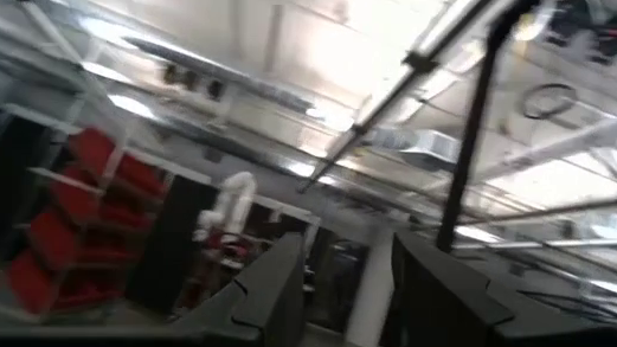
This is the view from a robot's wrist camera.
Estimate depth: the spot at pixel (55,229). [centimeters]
292.5
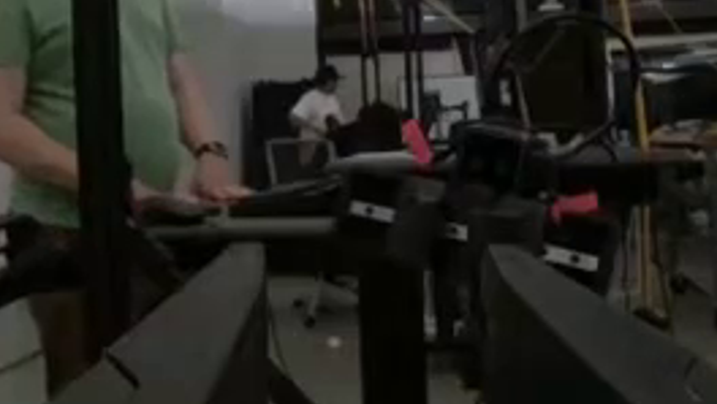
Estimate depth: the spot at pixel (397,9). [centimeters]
565.0
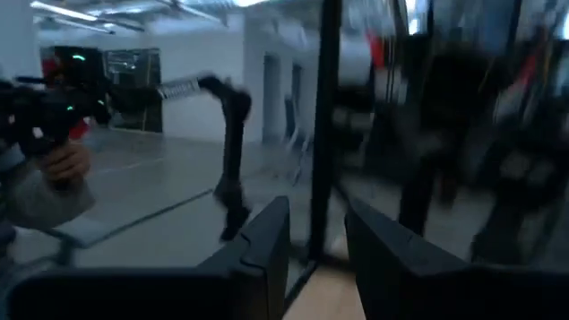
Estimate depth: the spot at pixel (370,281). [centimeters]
7.9
